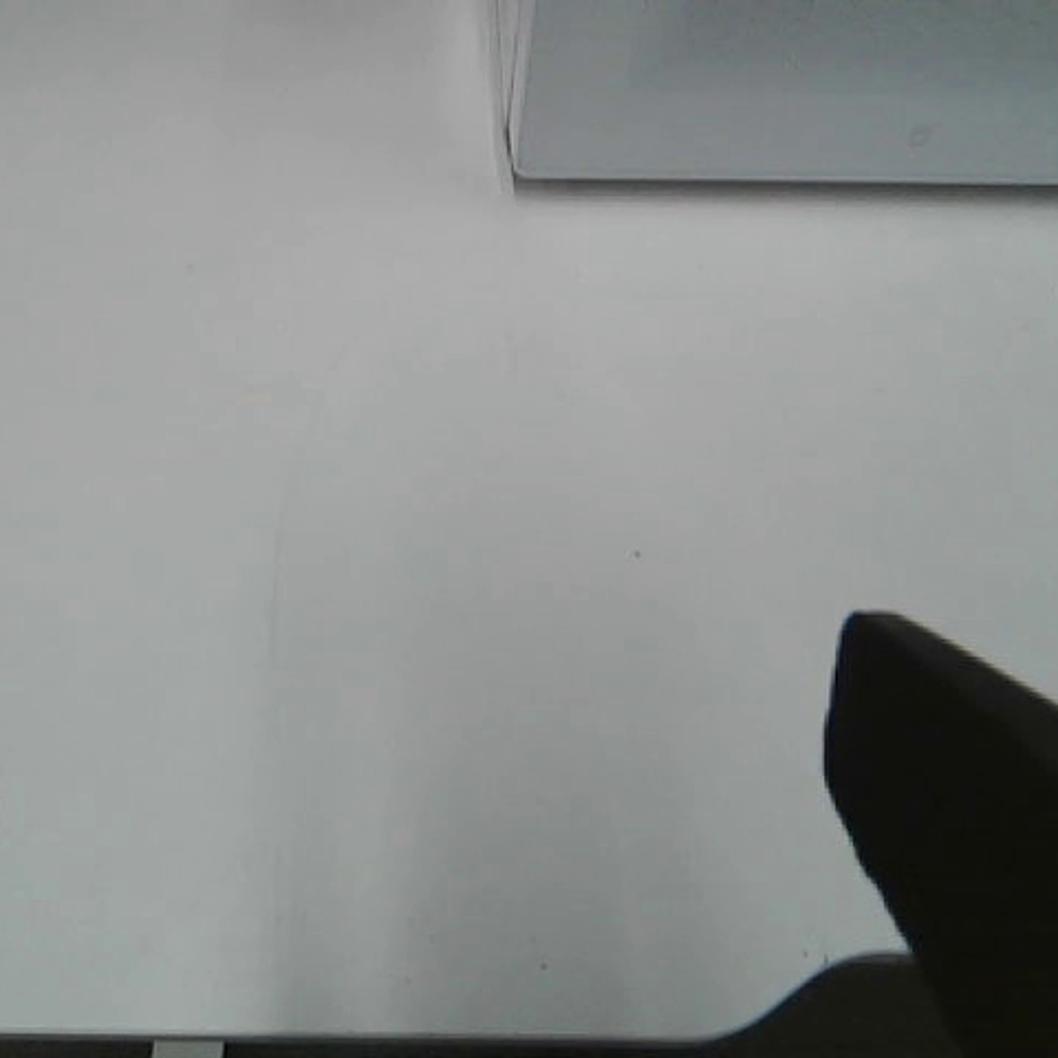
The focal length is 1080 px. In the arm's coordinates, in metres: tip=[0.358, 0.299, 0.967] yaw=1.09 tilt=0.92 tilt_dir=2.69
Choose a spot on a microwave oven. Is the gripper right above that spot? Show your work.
Microwave oven: at (810, 91)
Where the gripper would land: (410, 1012)
Gap right in the picture ≈ 0.166 m
Gap up in the picture ≈ 0.348 m
Picture right, in the arm's axes = (cos(yaw), sin(yaw)) = (cos(1.09), sin(1.09)) = (0.462, 0.887)
Picture up, in the arm's axes = (-sin(yaw), cos(yaw)) = (-0.887, 0.462)
Move = gap right × picture right + gap up × picture up = 0.166 × (0.462, 0.887) + 0.348 × (-0.887, 0.462) = (-0.232, 0.308) m
Target = tip + move = (0.358, 0.299) + (-0.232, 0.308) = (0.126, 0.607) m
Distance to move = √((-0.232)² + 0.308²) = 0.386 m
Lined up (within 0.02 m)? 0.386 ≥ 0.02, so no
